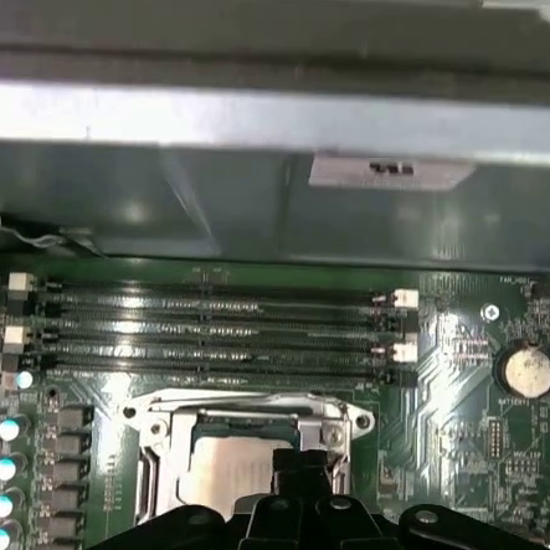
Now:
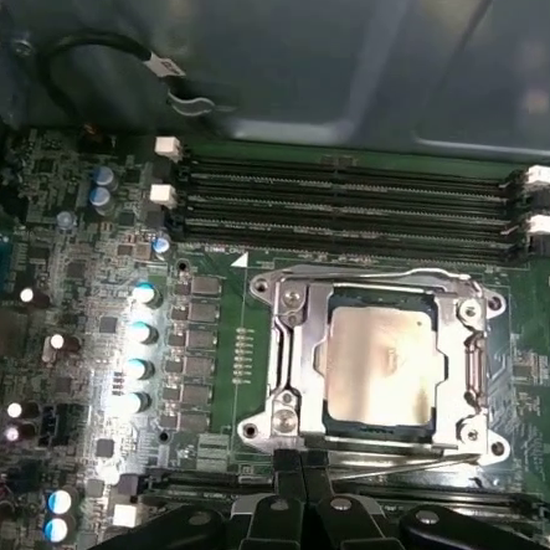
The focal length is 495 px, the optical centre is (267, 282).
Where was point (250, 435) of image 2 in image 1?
out of view
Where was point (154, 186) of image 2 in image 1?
[8, 328]
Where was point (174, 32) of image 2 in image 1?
out of view
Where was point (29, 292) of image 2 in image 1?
out of view
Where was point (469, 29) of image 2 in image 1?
[280, 216]
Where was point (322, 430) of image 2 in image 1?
out of view
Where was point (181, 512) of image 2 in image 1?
on the gripper
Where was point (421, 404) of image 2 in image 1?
hidden
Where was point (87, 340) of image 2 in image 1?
out of view
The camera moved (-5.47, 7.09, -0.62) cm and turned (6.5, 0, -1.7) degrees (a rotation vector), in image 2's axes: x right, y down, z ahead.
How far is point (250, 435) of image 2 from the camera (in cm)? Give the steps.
Same point in image 1: out of view, so can't triangulate
Depth by eye ~ 18.5 cm
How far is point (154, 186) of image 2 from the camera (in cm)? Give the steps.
Same point in image 1: (8, 328)
Lens distortion: small
Corrected for the turn = (8, 328) rotated by (-6.5, 0, 1.7) degrees = (2, 378)
Shift in y = 378 - 186 = 192 px
Pixels from centre = 378 - 282 = 96 px
Depth = (focal length * move down - pixels from centre * move ahead) / shift = (495 * 7.09 - 96 * (-0.62)) / 192 = (3509.55 - (-59.52)) / 192 = 3569.07 / 192 = 18.6 cm
